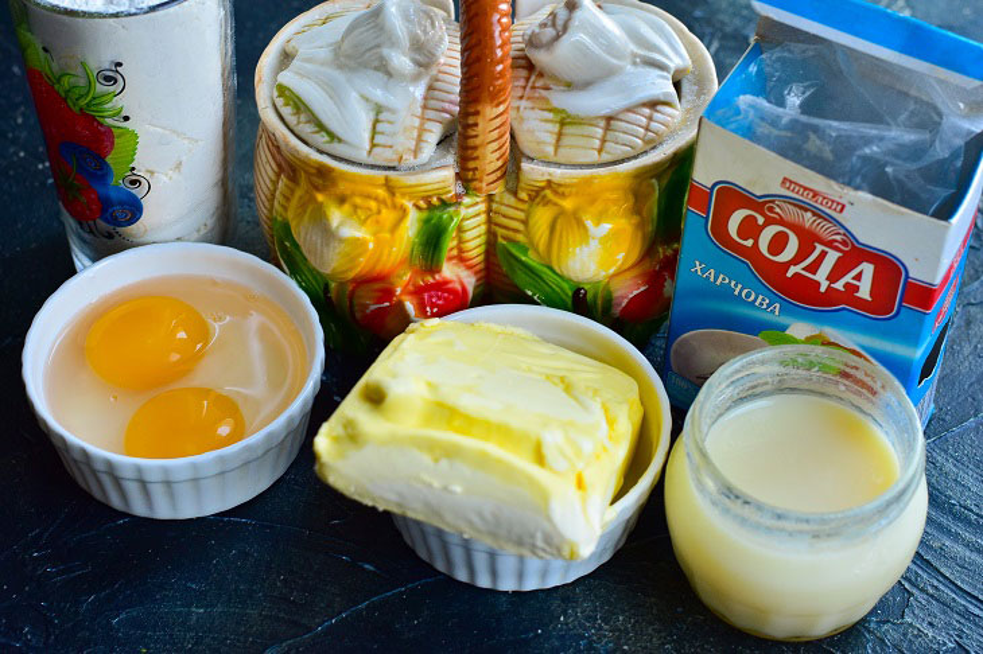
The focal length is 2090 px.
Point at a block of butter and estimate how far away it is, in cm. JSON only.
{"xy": [486, 436], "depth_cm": 58.9}
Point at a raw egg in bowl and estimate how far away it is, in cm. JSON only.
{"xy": [175, 376], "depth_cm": 65.7}
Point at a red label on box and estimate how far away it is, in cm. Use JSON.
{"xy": [804, 253], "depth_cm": 60.5}
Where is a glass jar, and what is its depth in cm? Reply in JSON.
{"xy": [789, 542], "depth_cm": 58.5}
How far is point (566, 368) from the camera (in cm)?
62.5
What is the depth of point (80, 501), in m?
0.65
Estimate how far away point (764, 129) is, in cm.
61.1
